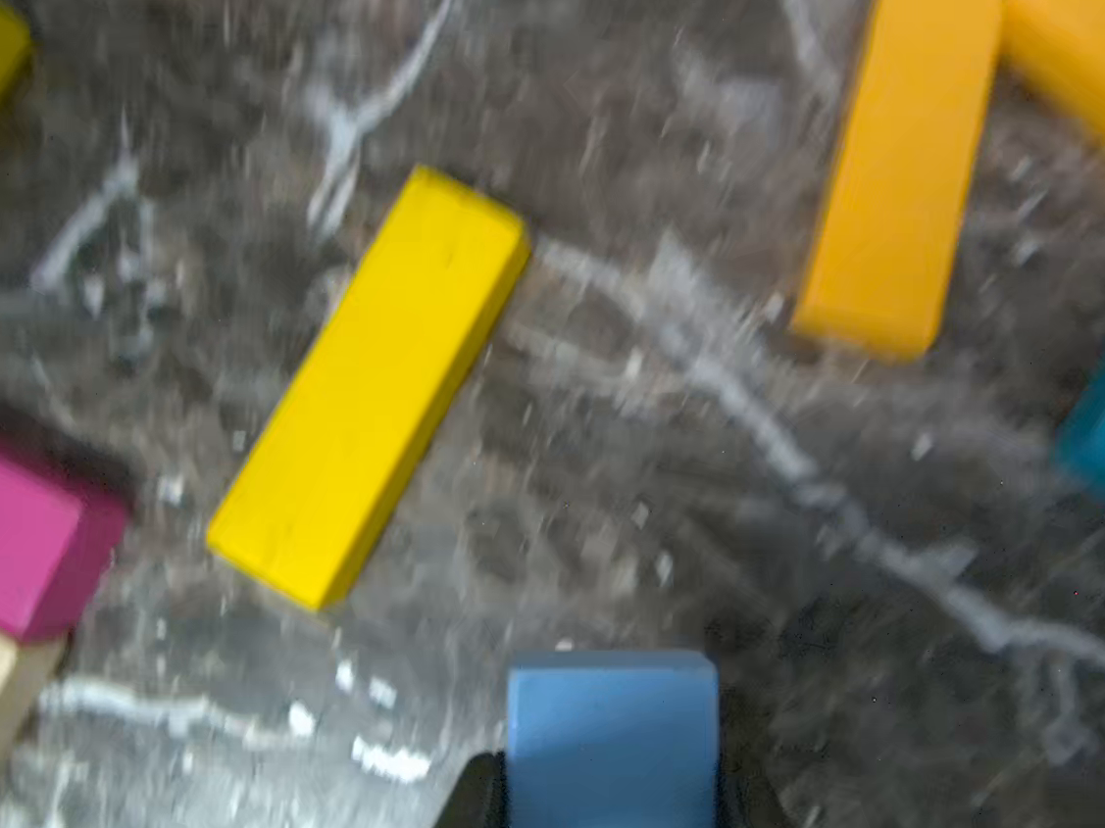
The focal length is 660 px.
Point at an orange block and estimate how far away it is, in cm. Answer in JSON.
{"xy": [933, 41], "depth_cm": 15.7}
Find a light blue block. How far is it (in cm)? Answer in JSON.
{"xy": [613, 719], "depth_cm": 8.8}
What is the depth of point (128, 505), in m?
0.16
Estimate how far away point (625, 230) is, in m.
0.17
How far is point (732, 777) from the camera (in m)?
0.09
